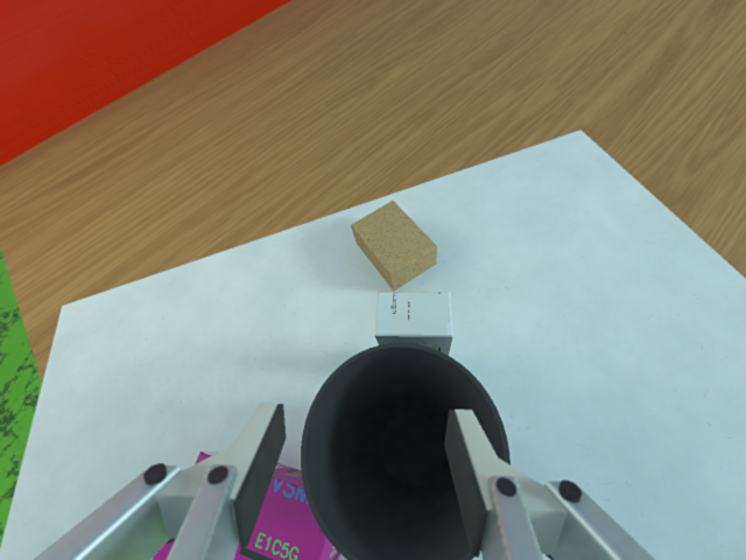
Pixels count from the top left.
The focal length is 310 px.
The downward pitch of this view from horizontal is 60 deg.
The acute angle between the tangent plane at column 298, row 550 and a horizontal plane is 0 deg.
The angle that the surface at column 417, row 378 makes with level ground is 83 deg.
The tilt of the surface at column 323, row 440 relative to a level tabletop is 85 deg.
